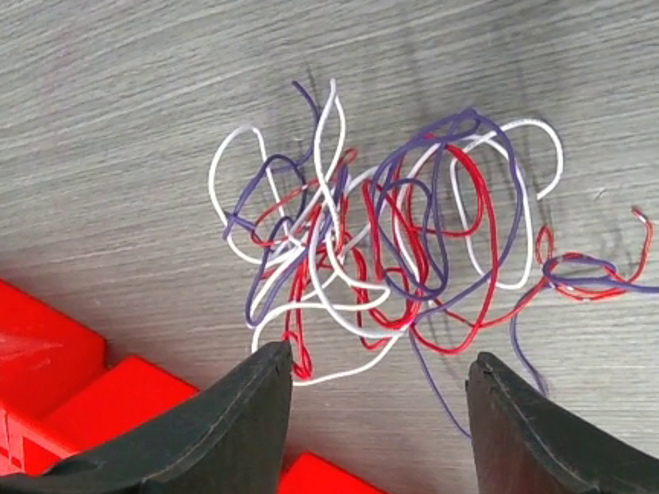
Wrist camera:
pixel (228, 95) camera distance	10.6 in
closer to camera (pixel (334, 467) vs pixel (453, 137))	pixel (453, 137)
range to pixel (83, 363)	14.4 in
nearer of pixel (246, 455) and pixel (530, 351)	pixel (246, 455)
pixel (295, 81) depth from viewpoint	9.9 in
